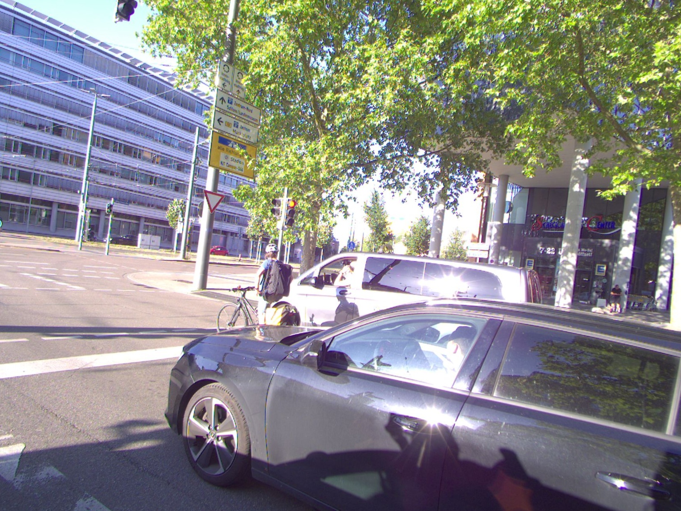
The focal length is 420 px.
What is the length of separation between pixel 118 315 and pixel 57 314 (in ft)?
3.50

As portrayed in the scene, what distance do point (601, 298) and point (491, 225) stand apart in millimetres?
14202

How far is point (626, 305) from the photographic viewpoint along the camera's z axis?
2732cm

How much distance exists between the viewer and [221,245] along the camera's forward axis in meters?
79.2

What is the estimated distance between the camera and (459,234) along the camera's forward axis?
53822 mm

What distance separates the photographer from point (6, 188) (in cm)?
5000

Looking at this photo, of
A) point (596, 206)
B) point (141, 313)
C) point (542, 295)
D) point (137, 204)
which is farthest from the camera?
point (137, 204)

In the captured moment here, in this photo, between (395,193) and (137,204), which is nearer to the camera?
(395,193)

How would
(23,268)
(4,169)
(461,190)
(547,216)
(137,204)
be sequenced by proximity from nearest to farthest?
(23,268) < (461,190) < (547,216) < (4,169) < (137,204)

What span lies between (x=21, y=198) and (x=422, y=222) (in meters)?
49.1

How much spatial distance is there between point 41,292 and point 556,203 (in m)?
43.2

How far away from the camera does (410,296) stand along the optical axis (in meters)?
6.96

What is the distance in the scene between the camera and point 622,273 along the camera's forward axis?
27403 mm

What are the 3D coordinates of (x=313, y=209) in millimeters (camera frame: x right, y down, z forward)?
(-1146, -1833, 17639)

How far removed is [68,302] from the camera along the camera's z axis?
29.8 feet

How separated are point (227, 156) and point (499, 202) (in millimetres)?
26705

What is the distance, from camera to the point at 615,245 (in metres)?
30.2

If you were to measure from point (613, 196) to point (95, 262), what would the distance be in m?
22.3

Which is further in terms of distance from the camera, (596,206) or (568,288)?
(596,206)

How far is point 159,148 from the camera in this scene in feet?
214

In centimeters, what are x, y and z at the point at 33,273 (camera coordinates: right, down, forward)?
(-1010, 56, 1372)

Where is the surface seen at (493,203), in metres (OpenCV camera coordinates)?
(14.58, -4.72, 40.10)
